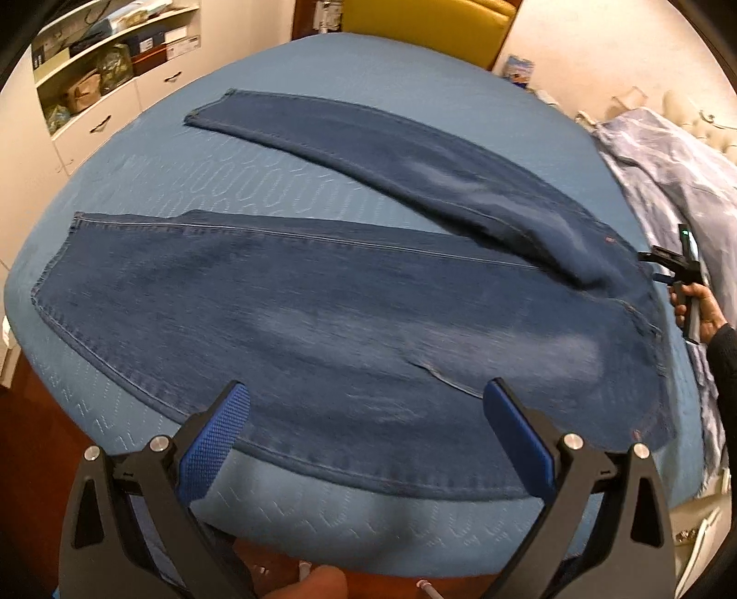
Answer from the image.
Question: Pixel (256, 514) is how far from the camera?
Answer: approximately 15.1 centimeters

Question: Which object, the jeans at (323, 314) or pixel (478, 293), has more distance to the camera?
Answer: pixel (478, 293)

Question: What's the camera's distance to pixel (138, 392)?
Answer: approximately 16.3 centimeters

